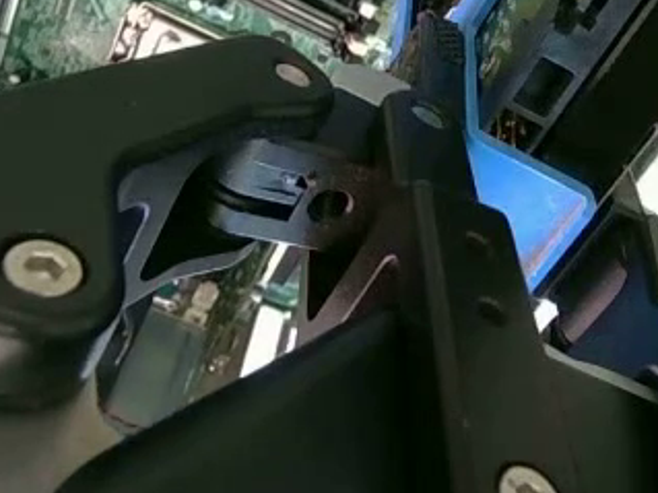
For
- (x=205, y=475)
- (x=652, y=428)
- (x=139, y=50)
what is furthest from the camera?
(x=139, y=50)

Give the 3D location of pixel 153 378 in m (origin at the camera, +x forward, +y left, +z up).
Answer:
(0.443, 0.088, -0.066)

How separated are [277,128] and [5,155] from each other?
0.112 feet

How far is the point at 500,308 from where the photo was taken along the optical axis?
0.270 ft

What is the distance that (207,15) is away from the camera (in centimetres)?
41.2

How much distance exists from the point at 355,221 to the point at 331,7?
0.975ft

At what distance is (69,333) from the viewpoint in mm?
67

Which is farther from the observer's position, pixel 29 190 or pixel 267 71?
pixel 267 71

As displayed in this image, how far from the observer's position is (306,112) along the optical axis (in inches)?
4.13

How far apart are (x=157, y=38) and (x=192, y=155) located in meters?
0.346

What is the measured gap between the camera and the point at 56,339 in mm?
67

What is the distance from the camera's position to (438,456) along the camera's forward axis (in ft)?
0.218

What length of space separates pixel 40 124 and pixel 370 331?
3.8cm

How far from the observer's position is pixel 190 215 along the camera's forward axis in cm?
11.0

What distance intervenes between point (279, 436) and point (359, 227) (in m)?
0.049

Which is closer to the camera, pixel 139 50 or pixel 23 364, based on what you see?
pixel 23 364

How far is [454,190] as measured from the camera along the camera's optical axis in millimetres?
99

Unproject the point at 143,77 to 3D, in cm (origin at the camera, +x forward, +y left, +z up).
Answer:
(9.6, 2.1, 2.0)

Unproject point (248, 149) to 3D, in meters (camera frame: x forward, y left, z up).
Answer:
(0.104, 0.010, 0.012)

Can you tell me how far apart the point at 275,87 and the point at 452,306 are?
0.133ft

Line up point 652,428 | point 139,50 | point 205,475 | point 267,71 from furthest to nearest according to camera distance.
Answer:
point 139,50 → point 267,71 → point 652,428 → point 205,475

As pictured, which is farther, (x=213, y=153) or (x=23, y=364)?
(x=213, y=153)

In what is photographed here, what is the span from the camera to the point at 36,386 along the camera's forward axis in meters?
0.069
